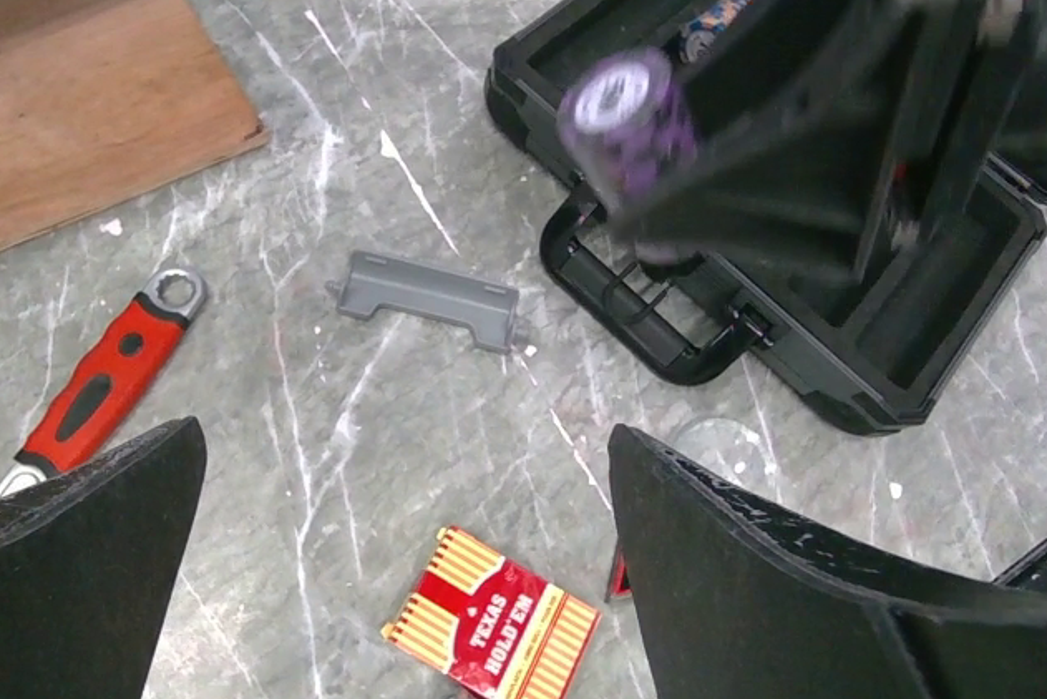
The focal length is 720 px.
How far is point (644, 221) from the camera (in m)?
0.24
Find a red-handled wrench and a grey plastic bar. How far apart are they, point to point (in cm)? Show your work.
Red-handled wrench: at (88, 391), depth ≈ 37.1 cm
Grey plastic bar: at (428, 299), depth ≈ 42.8 cm
Offset in the image plane ≈ 18.4 cm
Depth offset = 42.8 - 37.1 = 5.7 cm
Total distance = √(offset in the image plane² + depth offset²) = √(18.4² + 5.7²) = 19.3 cm
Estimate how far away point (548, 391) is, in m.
0.43
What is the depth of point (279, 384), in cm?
40.5
